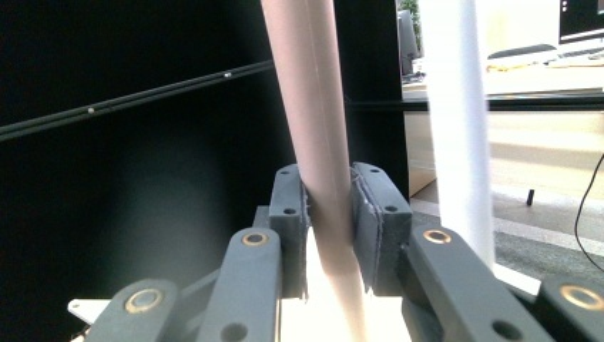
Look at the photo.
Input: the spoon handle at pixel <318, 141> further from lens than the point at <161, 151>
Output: Nope
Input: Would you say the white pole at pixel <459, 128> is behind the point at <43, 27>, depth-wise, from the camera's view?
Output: Nope
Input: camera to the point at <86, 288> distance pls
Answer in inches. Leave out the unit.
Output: 43.9
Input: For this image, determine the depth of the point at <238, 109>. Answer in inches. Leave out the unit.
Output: 52.8
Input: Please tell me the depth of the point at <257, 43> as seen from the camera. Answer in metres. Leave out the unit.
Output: 1.342
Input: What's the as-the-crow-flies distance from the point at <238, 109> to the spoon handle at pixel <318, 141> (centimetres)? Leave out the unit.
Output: 131.5
